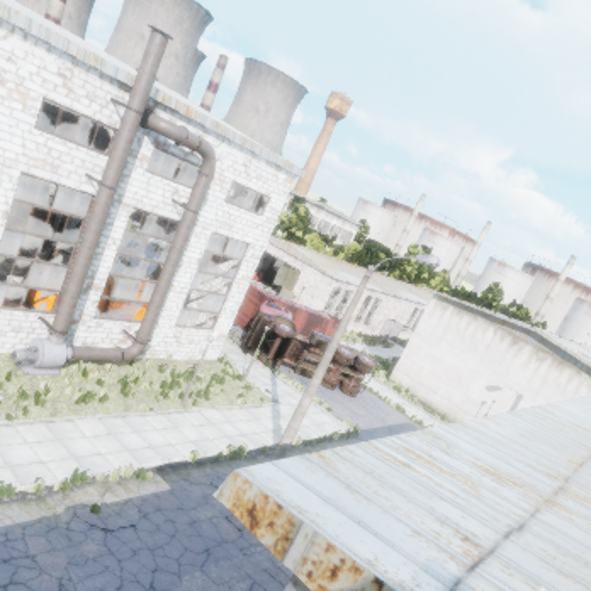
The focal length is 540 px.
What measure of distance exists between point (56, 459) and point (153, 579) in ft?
17.5

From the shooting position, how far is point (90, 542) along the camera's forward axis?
13721 mm

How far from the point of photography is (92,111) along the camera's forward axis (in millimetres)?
20202

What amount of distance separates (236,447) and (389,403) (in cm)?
1811

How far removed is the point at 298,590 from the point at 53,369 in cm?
2021

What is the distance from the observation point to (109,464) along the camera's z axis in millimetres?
17316

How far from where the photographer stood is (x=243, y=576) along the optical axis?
14.8 metres

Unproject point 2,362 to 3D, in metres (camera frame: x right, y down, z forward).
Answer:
(-10.68, 2.57, 20.20)

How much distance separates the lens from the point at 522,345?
37.5 m

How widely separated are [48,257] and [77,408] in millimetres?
12177

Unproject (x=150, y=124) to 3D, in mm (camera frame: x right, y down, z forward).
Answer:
(-5322, -6149, 21331)

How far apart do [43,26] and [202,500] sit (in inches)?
610

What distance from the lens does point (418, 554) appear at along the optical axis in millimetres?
3499

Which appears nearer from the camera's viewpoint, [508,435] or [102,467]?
[508,435]

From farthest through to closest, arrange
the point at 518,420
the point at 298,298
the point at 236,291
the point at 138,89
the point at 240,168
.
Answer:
the point at 298,298 → the point at 236,291 → the point at 240,168 → the point at 138,89 → the point at 518,420

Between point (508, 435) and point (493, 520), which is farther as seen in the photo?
point (508, 435)

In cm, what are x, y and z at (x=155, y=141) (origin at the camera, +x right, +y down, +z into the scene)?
(-542, -583, 2243)

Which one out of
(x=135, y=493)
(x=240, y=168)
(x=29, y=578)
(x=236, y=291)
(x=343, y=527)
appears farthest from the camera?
(x=236, y=291)

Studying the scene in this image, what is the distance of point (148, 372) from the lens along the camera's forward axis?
24.5 meters

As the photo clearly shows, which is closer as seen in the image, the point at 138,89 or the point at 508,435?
the point at 508,435

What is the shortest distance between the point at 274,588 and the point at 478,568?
43.0 ft

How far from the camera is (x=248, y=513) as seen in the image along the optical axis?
145 inches

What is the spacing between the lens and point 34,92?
1864cm
